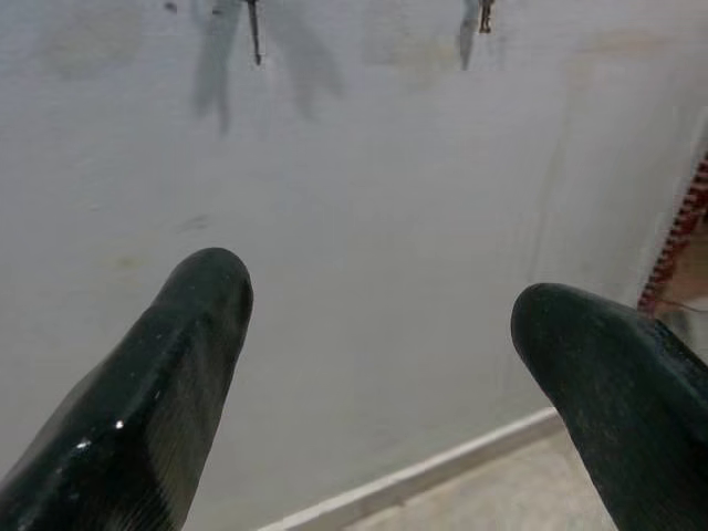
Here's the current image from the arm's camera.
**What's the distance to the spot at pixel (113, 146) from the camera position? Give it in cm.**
38 centimeters.

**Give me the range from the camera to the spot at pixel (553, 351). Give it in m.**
That's 0.09 meters.

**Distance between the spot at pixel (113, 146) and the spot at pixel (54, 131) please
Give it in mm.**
Looks like 41 millimeters.

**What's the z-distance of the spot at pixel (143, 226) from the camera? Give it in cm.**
Roughly 42 centimeters.

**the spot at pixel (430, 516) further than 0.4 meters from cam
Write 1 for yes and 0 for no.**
1

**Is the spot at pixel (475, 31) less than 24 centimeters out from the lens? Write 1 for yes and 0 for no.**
0

